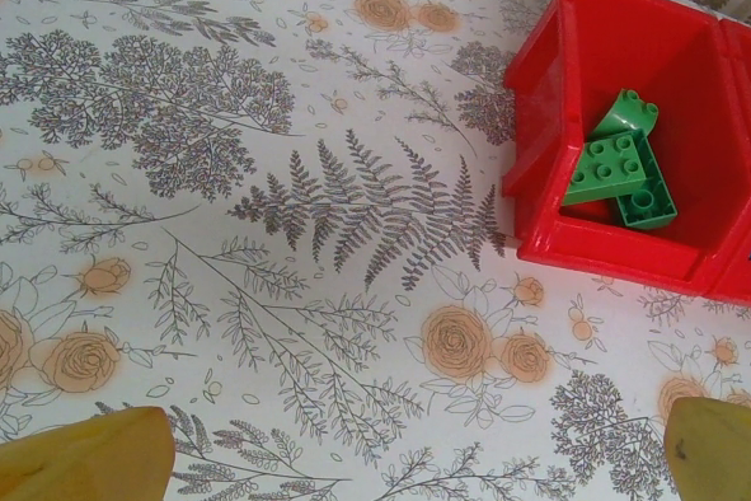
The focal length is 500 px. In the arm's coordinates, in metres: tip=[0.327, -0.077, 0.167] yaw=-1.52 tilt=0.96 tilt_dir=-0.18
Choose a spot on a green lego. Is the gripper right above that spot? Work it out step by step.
Green lego: at (609, 172)
Where the gripper would land: (315, 467)
Gap right in the picture ≈ 0.156 m
Gap up in the picture ≈ 0.161 m
Picture right, in the arm's axes = (cos(yaw), sin(yaw)) = (cos(-1.52), sin(-1.52)) = (0.051, -0.999)
Picture up, in the arm's axes = (-sin(yaw), cos(yaw)) = (0.999, 0.051)
Move = gap right × picture right + gap up × picture up = 0.156 × (0.051, -0.999) + 0.161 × (0.999, 0.051) = (0.169, -0.148) m
Target = tip + move = (0.327, -0.077) + (0.169, -0.148) = (0.496, -0.225) m
Distance to move = √(0.169² + (-0.148)²) = 0.225 m
Lined up (within 0.02 m)? 0.225 ≥ 0.02, so no
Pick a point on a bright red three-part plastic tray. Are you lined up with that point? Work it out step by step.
Bright red three-part plastic tray: at (727, 85)
Where the gripper would land: (315, 467)
Gap right in the picture ≈ 0.219 m
Gap up in the picture ≈ 0.207 m
Picture right, in the arm's axes = (cos(yaw), sin(yaw)) = (cos(-1.52), sin(-1.52)) = (0.051, -0.999)
Picture up, in the arm's axes = (-sin(yaw), cos(yaw)) = (0.999, 0.051)
Move = gap right × picture right + gap up × picture up = 0.219 × (0.051, -0.999) + 0.207 × (0.999, 0.051) = (0.218, -0.208) m
Target = tip + move = (0.327, -0.077) + (0.218, -0.208) = (0.545, -0.285) m
Distance to move = √(0.218² + (-0.208)²) = 0.301 m
Lined up (within 0.02 m)? 0.301 ≥ 0.02, so no
